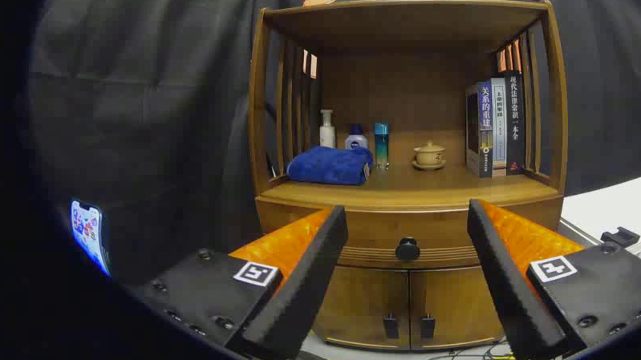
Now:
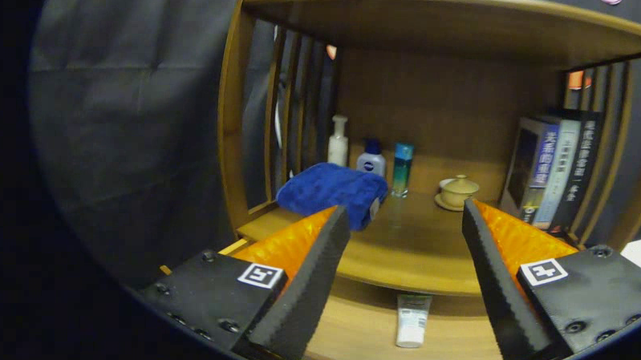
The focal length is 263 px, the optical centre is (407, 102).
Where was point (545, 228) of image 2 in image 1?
[506, 168]
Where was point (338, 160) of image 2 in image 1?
[329, 144]
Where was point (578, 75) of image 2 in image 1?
[503, 52]
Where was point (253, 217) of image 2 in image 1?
[273, 185]
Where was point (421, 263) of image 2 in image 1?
[412, 193]
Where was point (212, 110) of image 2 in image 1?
[208, 123]
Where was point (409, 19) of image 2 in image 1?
[375, 22]
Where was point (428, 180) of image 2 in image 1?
[405, 152]
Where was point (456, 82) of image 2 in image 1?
[413, 72]
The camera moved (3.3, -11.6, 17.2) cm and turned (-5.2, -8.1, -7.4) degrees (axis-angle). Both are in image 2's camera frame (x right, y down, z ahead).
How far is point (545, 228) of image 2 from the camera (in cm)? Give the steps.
Same point in image 1: (506, 168)
Lens distortion: too large to triangulate
Depth ≈ 38.4 cm
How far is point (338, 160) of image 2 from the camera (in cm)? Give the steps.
Same point in image 1: (329, 144)
Lens distortion: too large to triangulate
Depth ≈ 60.7 cm
